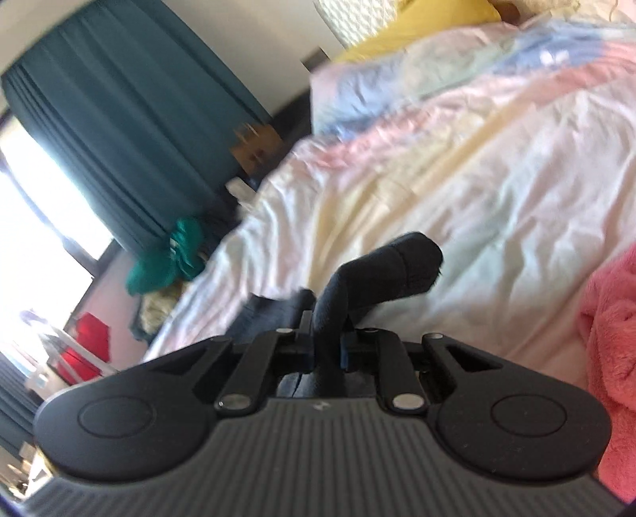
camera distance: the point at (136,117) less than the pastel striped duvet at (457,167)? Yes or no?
No
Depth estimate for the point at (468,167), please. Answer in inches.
13.2 inches
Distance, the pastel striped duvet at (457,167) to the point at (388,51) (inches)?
24.2 inches
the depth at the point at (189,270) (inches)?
50.6 inches
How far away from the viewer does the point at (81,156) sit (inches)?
50.6 inches
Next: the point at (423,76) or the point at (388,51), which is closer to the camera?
The point at (423,76)
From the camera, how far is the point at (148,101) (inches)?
60.8 inches
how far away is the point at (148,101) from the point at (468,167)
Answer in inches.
79.8 inches
